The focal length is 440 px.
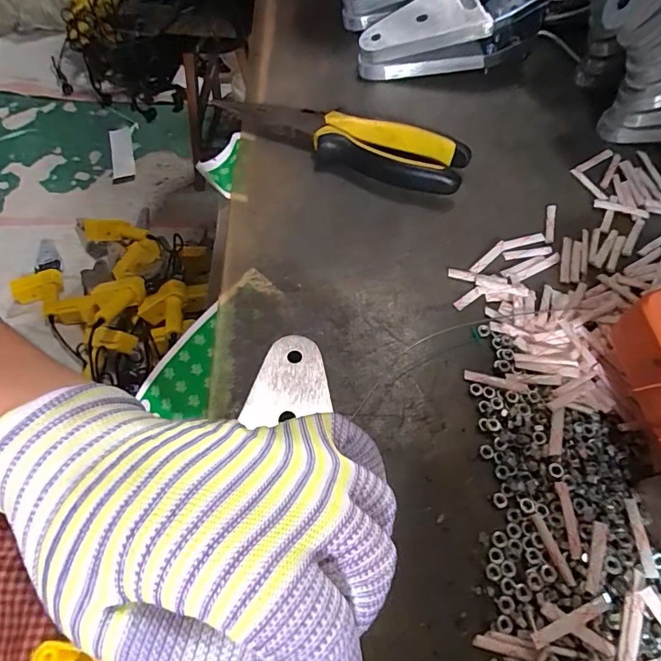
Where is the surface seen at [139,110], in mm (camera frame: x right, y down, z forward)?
(-629, -722, 1444)

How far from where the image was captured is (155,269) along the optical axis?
1.06m

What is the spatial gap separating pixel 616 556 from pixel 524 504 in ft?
0.13

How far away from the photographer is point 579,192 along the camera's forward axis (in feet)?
0.99

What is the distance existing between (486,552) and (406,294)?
0.14 metres

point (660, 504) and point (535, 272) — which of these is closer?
point (660, 504)

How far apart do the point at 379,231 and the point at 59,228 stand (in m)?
1.27

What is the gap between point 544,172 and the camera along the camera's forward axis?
0.31 metres

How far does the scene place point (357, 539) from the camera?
4.98 inches

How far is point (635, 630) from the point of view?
18.4 cm

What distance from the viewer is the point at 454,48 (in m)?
0.33

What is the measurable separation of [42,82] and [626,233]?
5.889ft

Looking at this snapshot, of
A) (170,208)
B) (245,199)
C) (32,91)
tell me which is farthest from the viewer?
(32,91)

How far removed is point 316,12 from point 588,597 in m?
0.47

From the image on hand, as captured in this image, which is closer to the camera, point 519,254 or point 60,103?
point 519,254

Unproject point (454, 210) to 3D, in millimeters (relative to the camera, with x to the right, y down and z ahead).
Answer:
(83, -81, 296)

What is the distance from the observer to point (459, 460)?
0.23 metres

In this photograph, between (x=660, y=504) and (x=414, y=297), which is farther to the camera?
(x=414, y=297)

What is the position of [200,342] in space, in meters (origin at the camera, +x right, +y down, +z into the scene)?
(-0.077, 0.007, 0.260)

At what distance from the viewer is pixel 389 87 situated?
1.156ft

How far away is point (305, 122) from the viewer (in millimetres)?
312

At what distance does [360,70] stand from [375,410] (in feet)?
0.92

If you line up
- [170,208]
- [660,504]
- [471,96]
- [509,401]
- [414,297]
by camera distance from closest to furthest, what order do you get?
[660,504], [509,401], [414,297], [471,96], [170,208]
